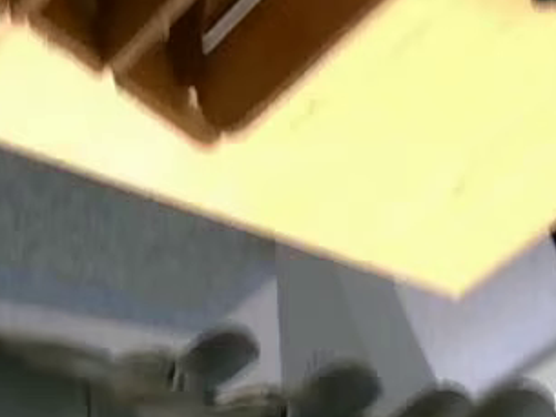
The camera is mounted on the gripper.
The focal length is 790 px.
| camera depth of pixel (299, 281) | 137.1 cm. |
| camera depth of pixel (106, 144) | 38.5 cm. |
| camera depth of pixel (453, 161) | 48.7 cm. |
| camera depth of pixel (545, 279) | 240.9 cm. |
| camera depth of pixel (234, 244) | 173.6 cm. |
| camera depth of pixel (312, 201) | 47.6 cm. |
